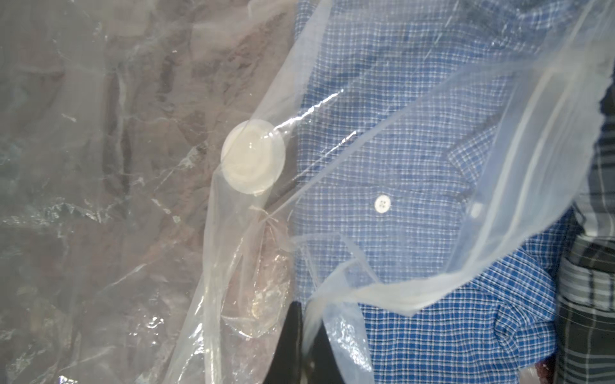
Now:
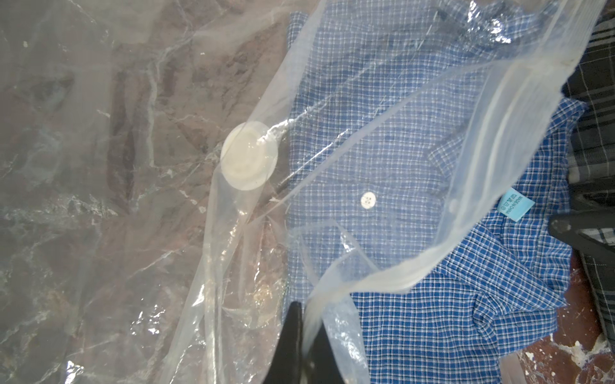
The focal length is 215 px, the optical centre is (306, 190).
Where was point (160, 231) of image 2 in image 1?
[159, 237]
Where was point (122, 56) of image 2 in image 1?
[116, 49]
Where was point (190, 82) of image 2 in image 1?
[189, 78]
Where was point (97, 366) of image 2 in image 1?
[92, 380]
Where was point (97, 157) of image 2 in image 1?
[91, 158]
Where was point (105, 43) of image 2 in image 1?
[99, 35]
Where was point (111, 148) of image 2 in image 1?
[106, 148]
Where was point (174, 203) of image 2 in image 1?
[173, 207]
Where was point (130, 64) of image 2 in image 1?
[125, 58]
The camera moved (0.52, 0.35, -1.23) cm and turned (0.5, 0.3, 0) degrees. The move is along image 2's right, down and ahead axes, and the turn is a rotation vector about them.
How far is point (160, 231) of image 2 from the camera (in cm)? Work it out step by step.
Same point in image 1: (159, 237)
Lens distortion: small
Without the rotation = (159, 237) rotated by (-0.5, -0.3, 0) degrees = (157, 239)
Shift in y = 239 − 231 = 8 px, too small to triangulate
Depth ≈ 18.4 cm
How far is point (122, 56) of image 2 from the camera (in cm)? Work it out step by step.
Same point in image 1: (116, 49)
Lens distortion: small, but non-square pixels can throw off triangulation
Depth ≈ 18.5 cm
